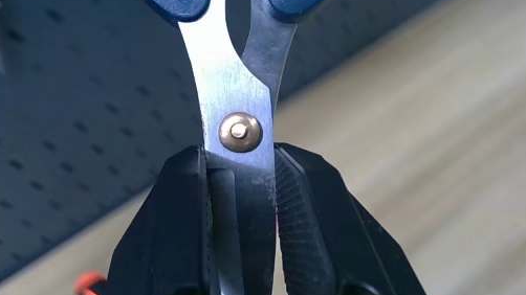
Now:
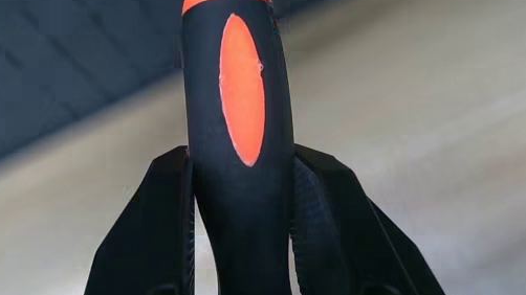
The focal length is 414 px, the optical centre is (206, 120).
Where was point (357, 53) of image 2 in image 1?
hidden
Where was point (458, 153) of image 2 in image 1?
hidden
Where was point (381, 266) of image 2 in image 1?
on the gripper
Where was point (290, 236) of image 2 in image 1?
on the gripper
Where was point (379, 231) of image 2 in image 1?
on the gripper
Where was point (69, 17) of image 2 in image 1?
out of view
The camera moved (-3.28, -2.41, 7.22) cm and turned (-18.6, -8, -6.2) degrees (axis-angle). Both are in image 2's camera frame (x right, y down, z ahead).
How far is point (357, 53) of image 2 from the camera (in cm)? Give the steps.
Same point in image 1: hidden, so can't triangulate
Depth by eye ~ 23.5 cm
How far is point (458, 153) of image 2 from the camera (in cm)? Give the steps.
Same point in image 1: hidden, so can't triangulate
Depth by eye ~ 19.2 cm
